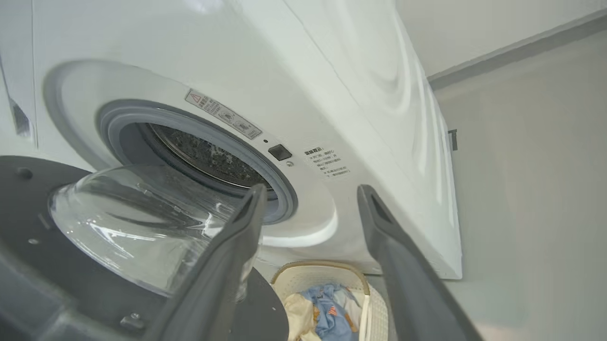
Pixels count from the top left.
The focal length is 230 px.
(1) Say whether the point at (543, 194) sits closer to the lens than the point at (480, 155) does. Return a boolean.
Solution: true
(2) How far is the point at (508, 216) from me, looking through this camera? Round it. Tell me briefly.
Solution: The estimated depth of the point at (508, 216) from the camera is 49cm.
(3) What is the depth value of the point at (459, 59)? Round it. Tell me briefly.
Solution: The point at (459, 59) appears at a camera distance of 65cm.
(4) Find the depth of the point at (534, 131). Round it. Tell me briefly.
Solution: Relative to the camera, the point at (534, 131) sits at a depth of 56cm.
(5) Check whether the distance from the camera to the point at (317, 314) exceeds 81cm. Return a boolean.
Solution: false
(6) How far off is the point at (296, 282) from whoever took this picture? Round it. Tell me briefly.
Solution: In camera coordinates, the point at (296, 282) has a depth of 58cm.
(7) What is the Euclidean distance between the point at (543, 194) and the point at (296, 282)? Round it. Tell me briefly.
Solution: The straight-line distance between the point at (543, 194) and the point at (296, 282) is 58cm.
